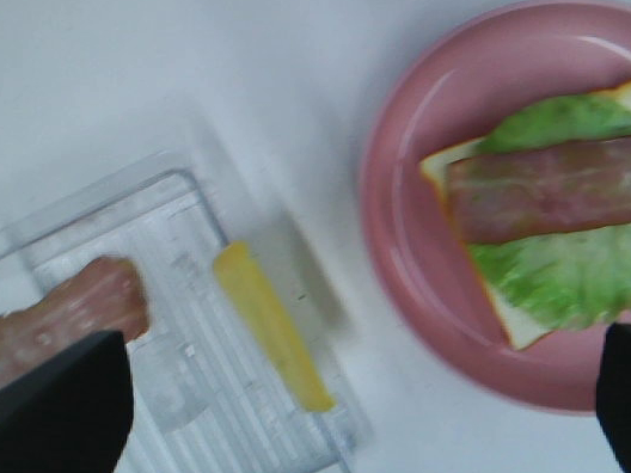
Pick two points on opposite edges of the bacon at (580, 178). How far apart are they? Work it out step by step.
Actual span ≈ 4.3 cm
Edges: (575, 141), (587, 228)
Span in the image = √((587 - 575)² + (228 - 141)²) = 88 px
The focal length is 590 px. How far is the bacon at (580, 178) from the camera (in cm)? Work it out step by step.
Depth = focal length × actual span / span in the image = 590 × 4.3 / 88 = 28.8 cm
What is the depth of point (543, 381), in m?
0.305
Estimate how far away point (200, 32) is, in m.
0.328
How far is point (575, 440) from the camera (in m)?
0.327
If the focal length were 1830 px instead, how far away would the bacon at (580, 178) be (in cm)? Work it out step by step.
Depth = focal length × actual span / span in the image = 1830 × 4.3 / 88 = 89.4 cm
